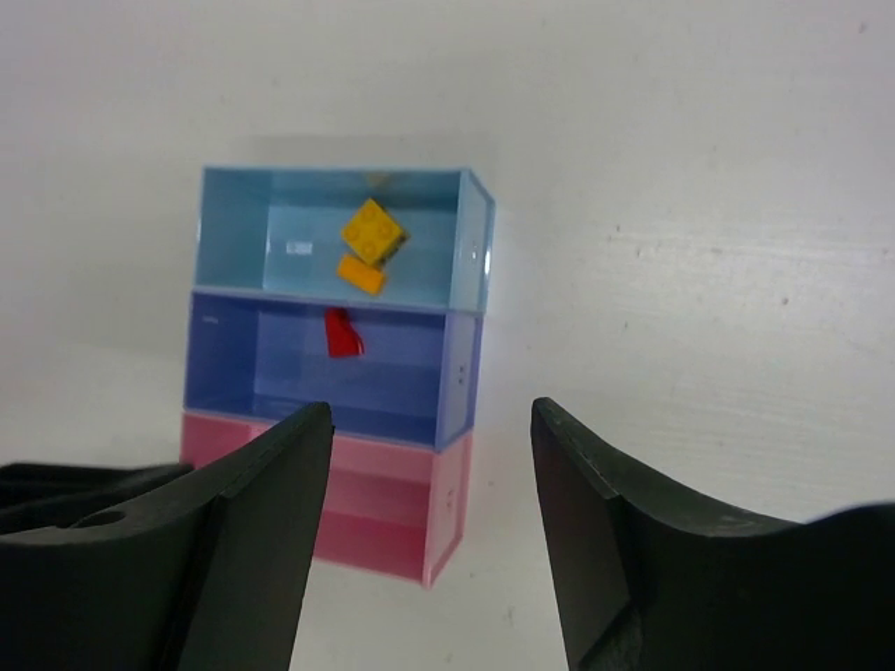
Operator: how far sideways is the pink tray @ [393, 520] from the tool tip
(in cm)
Robot: 3.2 left
Operator: left or right of the gripper, the yellow brick @ [374, 236]?
Robot: left
Operator: How far forward along the gripper's axis does the pink tray sit relative to the gripper's fingertips in cm?
Robot: 6.4
